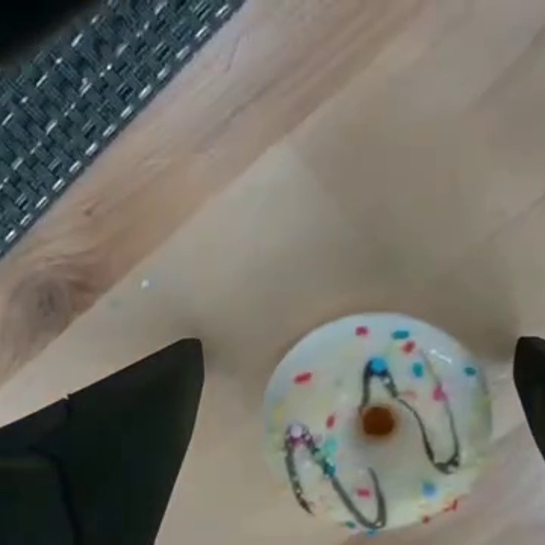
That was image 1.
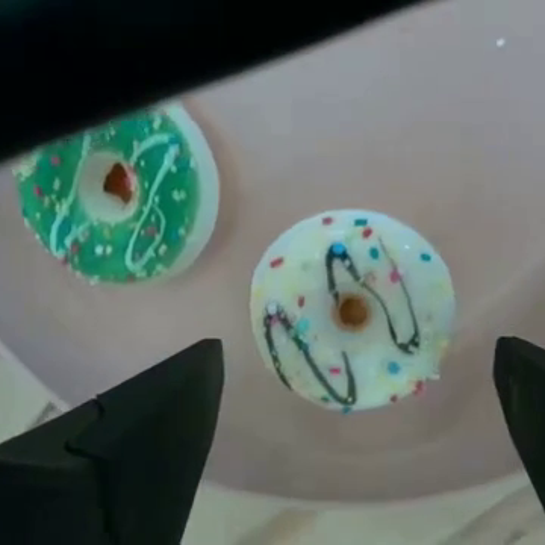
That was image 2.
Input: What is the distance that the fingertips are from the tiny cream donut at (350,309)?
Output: approx. 12 millimetres
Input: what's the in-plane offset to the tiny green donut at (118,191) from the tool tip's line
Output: left: 59 millimetres, up: 35 millimetres
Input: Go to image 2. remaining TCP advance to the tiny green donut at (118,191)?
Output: approx. 22 millimetres
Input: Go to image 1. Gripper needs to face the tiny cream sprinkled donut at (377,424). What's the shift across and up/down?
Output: right: 2 millimetres, down: 7 millimetres
